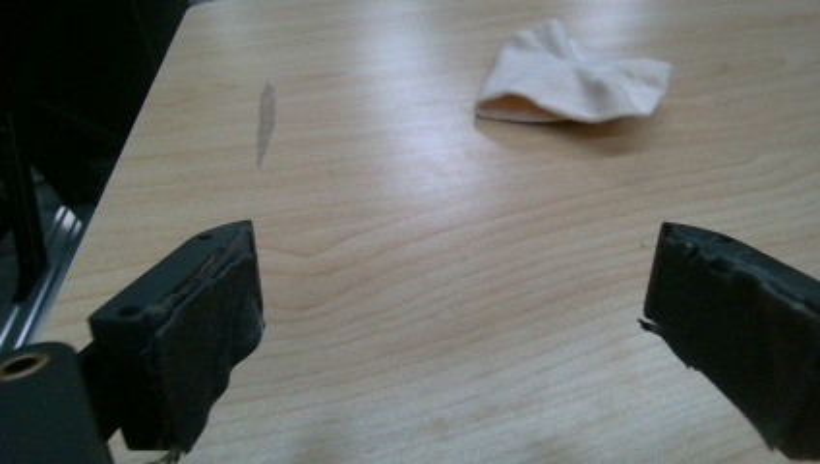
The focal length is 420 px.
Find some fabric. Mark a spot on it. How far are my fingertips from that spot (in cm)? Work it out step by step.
Where the fingertips would meet: pixel (445, 260), depth ~ 11.4 cm
Fabric: pixel (554, 82), depth ~ 22.5 cm
Ahead = object depth - fingertip depth = 22.5 - 11.4 = 11.1 cm
Right of the fingertips ~ 6.8 cm
Down from the fingertips ~ -8.8 cm
Straight-line distance = sqrt(ahead**2 + right**2 + down**2) = sqrt(11.1**2 + 6.8**2 + (-8.8)**2) = 15.7 cm
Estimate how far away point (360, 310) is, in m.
0.145
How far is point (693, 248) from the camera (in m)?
0.078
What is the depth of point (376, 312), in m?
0.144
